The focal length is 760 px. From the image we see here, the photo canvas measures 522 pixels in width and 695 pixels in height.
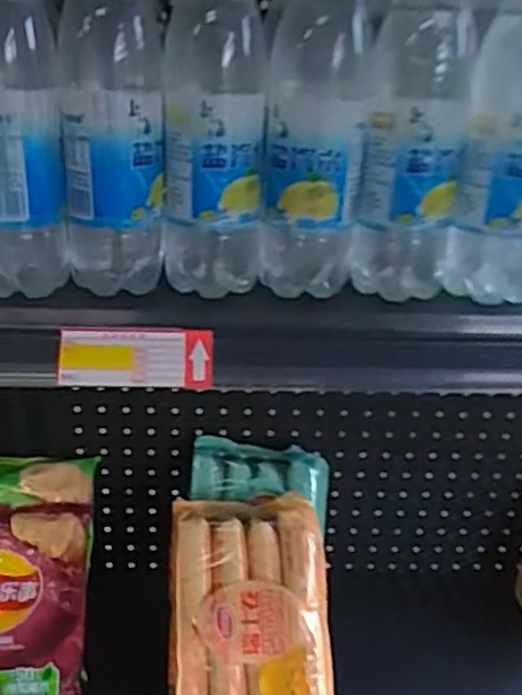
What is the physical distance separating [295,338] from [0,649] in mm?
406

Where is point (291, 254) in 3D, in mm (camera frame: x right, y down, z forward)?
(21, -65, 538)

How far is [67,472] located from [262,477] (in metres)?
0.195

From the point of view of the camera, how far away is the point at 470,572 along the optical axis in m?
0.863

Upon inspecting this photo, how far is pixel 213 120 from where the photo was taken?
1.587 feet

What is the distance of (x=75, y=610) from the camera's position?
0.683 metres

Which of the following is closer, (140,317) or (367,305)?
(140,317)

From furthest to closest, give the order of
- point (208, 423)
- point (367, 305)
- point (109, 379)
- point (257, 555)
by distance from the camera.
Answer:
point (208, 423)
point (257, 555)
point (367, 305)
point (109, 379)

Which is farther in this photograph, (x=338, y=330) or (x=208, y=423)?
(x=208, y=423)

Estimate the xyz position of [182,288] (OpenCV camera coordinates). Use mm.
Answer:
(-57, -42, 542)

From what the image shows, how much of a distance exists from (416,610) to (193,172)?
576mm

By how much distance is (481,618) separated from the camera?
824mm

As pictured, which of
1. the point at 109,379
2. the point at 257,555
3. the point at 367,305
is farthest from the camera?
the point at 257,555

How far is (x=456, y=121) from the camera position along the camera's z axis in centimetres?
51.4

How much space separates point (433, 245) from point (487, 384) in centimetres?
10.5

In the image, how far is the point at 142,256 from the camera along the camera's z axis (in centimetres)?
53.8

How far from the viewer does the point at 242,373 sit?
472 millimetres

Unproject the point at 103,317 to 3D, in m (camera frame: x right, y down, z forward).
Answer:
(-0.098, -0.019, 0.468)

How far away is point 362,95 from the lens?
1.638ft

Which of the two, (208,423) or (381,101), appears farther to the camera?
(208,423)

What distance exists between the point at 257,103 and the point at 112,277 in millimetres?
152

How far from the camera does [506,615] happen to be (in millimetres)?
813

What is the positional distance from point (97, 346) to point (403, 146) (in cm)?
23.2
